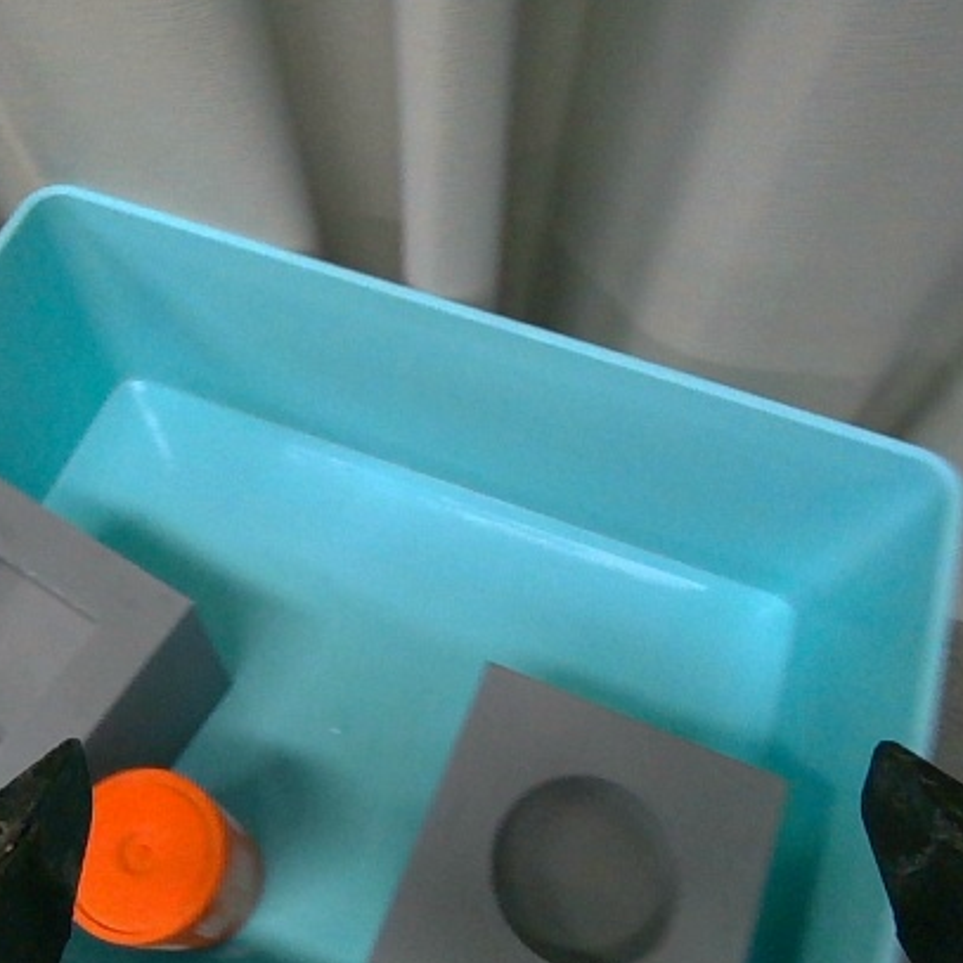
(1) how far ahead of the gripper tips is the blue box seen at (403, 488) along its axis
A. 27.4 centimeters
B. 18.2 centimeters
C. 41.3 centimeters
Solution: A
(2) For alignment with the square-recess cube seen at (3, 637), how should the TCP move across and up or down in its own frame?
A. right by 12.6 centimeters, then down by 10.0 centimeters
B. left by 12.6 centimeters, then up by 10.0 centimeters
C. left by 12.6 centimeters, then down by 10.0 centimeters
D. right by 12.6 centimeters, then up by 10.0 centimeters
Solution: C
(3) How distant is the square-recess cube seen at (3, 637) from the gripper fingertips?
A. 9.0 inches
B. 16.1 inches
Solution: A
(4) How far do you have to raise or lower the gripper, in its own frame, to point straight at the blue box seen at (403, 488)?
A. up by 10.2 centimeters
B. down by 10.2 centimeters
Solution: B
